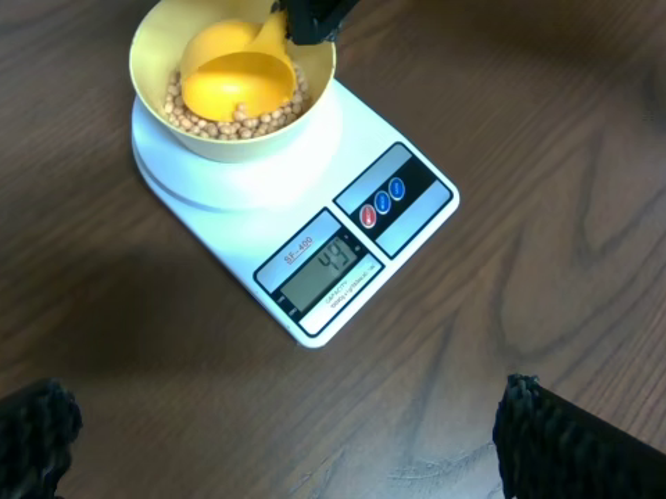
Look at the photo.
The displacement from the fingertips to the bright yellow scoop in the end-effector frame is three centimetres to the left, five centimetres up and nineteen centimetres forward.
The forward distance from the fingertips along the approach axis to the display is eighteen centimetres.
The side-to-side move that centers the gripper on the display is two centimetres to the right.
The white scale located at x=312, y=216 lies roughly twenty-one centimetres from the fingertips.
